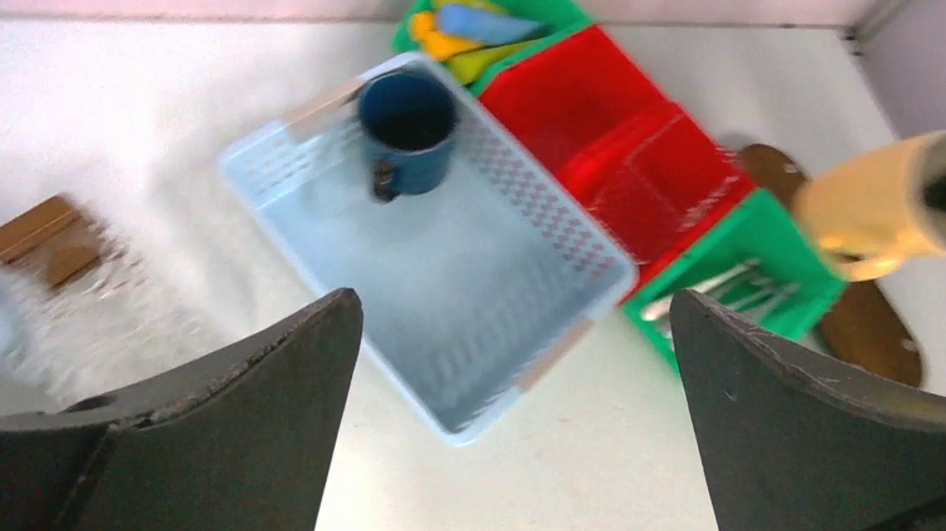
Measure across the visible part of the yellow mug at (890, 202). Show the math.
True span ≈ 7.7 cm
Edge pixels: (877, 149), (905, 260)
Apparent span = √((905 - 877)² + (260 - 149)²) = 114 px
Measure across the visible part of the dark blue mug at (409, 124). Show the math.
True span ≈ 11.3 cm
Edge pixels: (398, 70), (423, 193)
Apparent span = √((423 - 398)² + (193 - 70)²) = 126 px
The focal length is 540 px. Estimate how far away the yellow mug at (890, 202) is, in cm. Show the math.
Depth = focal length · true span / apparent span = 540 · 7.7 / 114 = 36.5 cm
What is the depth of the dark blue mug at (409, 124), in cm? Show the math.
Depth = focal length · true span / apparent span = 540 · 11.3 / 126 = 48.4 cm
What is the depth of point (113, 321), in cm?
42.7
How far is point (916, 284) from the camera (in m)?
0.624
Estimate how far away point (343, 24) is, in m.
0.606
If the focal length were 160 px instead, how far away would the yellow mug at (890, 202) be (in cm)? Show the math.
Depth = focal length · true span / apparent span = 160 · 7.7 / 114 = 10.8 cm
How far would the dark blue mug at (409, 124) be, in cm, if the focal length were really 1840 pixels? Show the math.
Depth = focal length · true span / apparent span = 1840 · 11.3 / 126 = 165.0 cm
